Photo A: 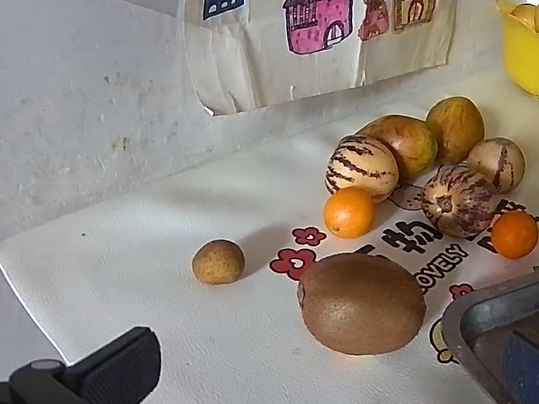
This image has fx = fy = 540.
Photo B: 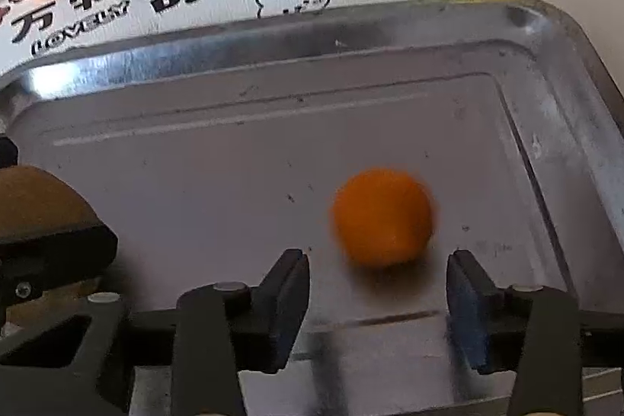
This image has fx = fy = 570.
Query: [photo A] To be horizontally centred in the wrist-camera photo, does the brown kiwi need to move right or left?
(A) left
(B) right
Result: (A) left
